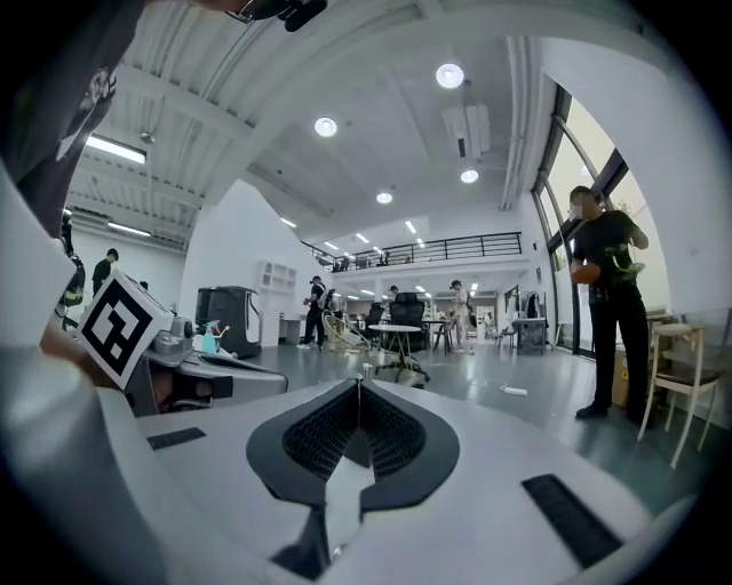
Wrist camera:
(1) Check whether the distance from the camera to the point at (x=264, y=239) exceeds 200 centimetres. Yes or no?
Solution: Yes.
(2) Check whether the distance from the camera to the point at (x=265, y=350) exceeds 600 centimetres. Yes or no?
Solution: No.
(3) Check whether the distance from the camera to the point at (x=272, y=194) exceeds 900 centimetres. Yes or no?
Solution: No.
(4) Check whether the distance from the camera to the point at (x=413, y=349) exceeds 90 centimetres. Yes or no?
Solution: Yes.
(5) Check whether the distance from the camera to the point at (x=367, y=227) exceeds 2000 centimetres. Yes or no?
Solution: No.
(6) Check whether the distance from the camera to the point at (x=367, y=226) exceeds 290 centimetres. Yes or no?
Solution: Yes.
